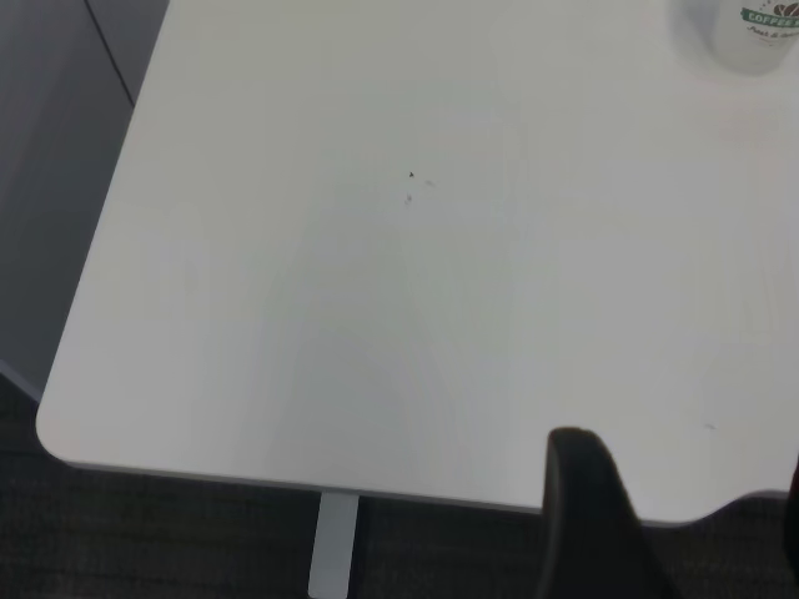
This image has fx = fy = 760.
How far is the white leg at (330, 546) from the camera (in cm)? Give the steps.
True size ≈ 6.0 cm
Opposite edges: (315, 544), (352, 549)
Size in pixels = √((352 − 315)² + (549 − 544)²) = 37 px
Distance = focal length × true size ÷ size in pixels = 760 × 6.0 ÷ 37 = 123.2 cm
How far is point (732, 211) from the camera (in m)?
0.548
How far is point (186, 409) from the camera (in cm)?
49.0
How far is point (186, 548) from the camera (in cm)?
124.7
